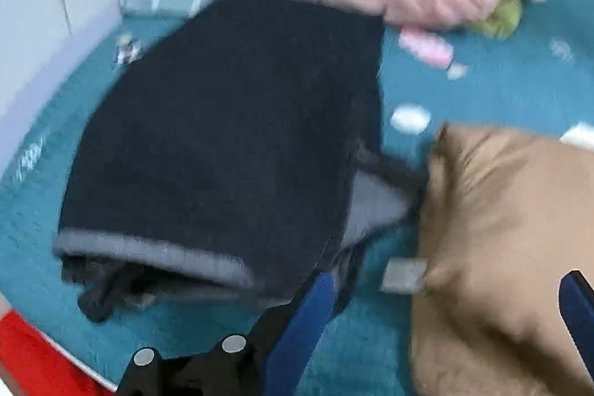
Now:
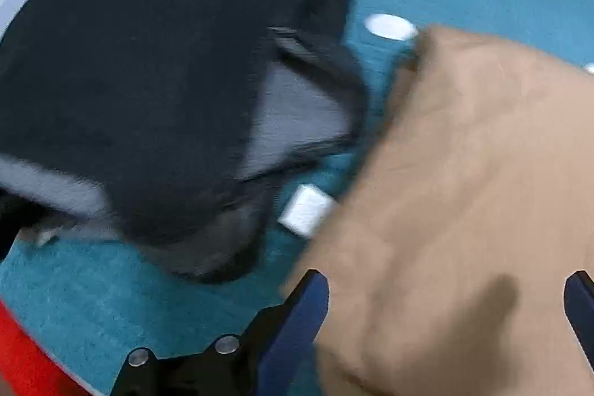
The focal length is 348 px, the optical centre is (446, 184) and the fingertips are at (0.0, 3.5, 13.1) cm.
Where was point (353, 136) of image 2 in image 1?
[412, 216]
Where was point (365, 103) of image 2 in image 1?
[418, 194]
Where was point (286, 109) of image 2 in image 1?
[364, 200]
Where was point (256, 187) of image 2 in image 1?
[344, 254]
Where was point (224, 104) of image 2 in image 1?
[323, 200]
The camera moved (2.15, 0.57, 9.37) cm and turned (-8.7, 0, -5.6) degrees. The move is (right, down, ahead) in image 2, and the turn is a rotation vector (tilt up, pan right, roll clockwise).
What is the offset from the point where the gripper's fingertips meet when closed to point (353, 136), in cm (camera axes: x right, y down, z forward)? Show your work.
Match in image 1: (412, 216)
Lens distortion: small
Corrected for the turn = (412, 216) rotated by (8.7, 0, 5.6) degrees = (412, 160)
Shift in x = 412 - 353 = 59 px
Pixels from centre = 412 - 446 = -34 px
Depth = (focal length * move right - pixels from centre * move ahead) / shift = (348 * 2.15 - (-34) * 9.37) / 59 = (748.2 - (-318.58)) / 59 = 1066.78 / 59 = 18.1 cm
Right of the camera ≈ -5.0 cm
Down from the camera ≈ -2.6 cm
Offset = (right, down, depth) - fingertips = (-5.0, -2.6, 18.1) - (0.0, 3.5, 13.1) = (-5.0, -6.1, 5.0) cm
Between the fingers? no
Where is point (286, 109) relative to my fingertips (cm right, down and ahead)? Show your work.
Match in image 1: (364, 200)
Lens distortion: too large to triangulate
Depth by eye ≈ 16.0 cm
Right of the camera ≈ -8.1 cm
Down from the camera ≈ -3.8 cm
Offset = (right, down, depth) - fingertips = (-8.1, -3.8, 16.0) - (0.0, 3.5, 13.1) = (-8.1, -7.3, 2.9) cm
Between the fingers? no
